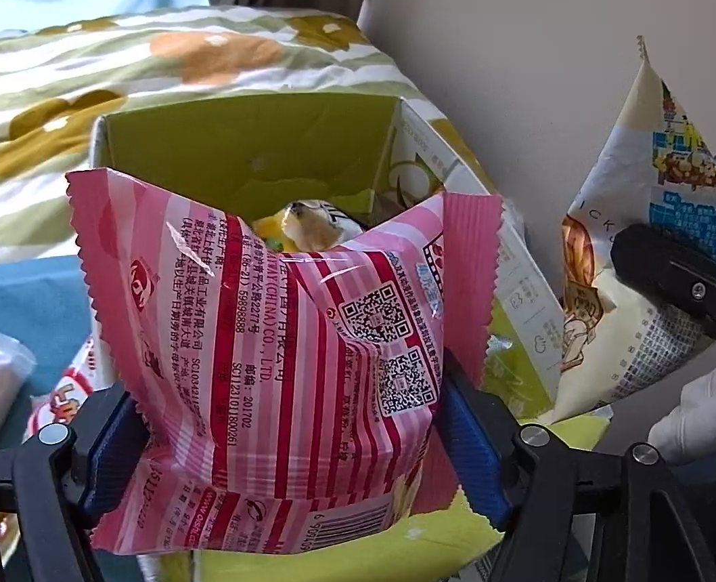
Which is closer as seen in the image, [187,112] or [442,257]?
[442,257]

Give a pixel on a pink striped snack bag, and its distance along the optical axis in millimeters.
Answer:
(292, 344), 80 millimeters

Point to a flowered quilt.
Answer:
(28, 101)

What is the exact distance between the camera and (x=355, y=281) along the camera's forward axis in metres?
0.095

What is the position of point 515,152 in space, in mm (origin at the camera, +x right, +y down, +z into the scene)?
(362, -298, 851)

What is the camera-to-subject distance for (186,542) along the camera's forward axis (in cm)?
8.6

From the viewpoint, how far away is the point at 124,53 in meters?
0.674

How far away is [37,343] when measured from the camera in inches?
9.79

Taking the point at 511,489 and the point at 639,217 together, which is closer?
the point at 511,489

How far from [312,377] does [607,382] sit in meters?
0.092

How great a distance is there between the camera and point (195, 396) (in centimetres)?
7.6

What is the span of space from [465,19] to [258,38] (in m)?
0.511

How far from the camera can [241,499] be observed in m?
0.082

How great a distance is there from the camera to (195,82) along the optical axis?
719 millimetres

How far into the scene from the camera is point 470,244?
0.115 metres

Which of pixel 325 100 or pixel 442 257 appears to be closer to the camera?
pixel 442 257

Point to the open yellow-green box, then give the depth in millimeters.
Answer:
(243, 148), 299 millimeters

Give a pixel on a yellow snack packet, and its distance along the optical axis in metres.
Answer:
(306,222), 0.272 metres

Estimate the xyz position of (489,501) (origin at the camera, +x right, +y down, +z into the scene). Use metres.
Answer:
(0.027, 0.042, 0.072)

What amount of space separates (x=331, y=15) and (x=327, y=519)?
129.7 cm

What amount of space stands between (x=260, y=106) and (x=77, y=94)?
0.612 m
